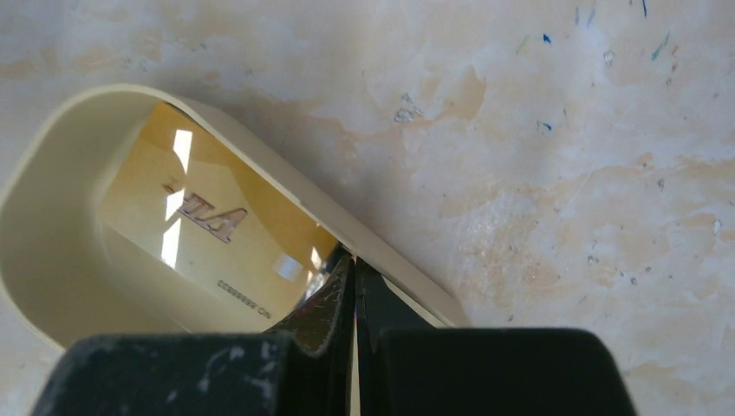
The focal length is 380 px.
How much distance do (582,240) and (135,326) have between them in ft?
0.666

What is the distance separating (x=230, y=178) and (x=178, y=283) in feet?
0.211

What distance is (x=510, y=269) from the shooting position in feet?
0.538

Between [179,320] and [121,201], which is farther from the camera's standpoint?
[179,320]

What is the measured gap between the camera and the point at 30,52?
162mm

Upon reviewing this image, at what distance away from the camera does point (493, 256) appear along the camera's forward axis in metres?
0.164

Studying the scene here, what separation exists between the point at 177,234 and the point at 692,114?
21.3 cm

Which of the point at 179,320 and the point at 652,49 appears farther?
the point at 179,320

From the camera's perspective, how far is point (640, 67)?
14.8 centimetres

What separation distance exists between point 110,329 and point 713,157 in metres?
0.265

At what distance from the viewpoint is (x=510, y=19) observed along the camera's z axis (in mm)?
148

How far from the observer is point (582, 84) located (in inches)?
5.91

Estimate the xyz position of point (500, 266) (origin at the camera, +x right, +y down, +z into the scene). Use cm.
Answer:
(5.8, 2.5, 16.4)

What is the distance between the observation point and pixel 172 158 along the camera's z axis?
0.469ft

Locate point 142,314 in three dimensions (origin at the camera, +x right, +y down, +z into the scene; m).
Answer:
(-0.106, 0.049, 0.174)

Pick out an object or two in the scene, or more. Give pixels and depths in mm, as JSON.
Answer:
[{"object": "dish", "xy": [39, 260], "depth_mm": 153}]

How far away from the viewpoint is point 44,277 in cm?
15.3
